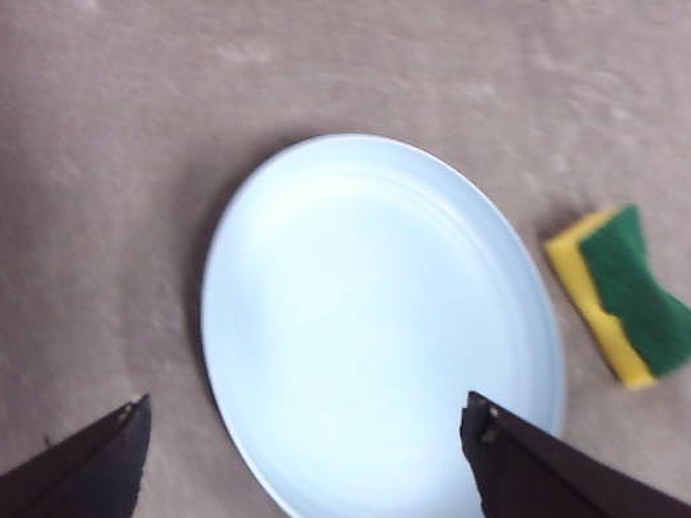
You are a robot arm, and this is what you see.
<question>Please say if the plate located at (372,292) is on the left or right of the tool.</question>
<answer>Right.</answer>
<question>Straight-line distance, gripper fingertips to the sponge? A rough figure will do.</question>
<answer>Approx. 29 cm.</answer>
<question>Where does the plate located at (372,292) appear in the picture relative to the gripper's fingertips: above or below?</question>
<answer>Above.</answer>
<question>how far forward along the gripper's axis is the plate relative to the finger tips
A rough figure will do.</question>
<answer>Approx. 17 cm.</answer>
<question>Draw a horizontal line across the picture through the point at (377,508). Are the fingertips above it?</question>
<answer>Yes.</answer>
